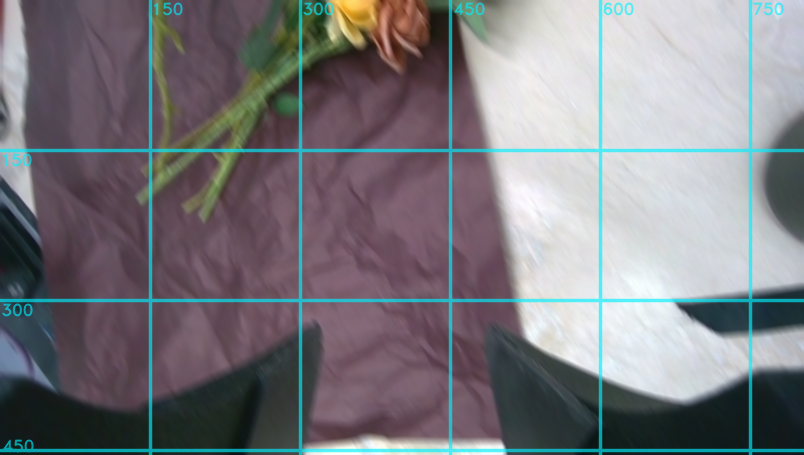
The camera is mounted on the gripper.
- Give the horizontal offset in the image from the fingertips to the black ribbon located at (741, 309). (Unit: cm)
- 21.7 centimeters right
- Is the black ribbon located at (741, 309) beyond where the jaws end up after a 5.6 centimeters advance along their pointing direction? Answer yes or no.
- yes
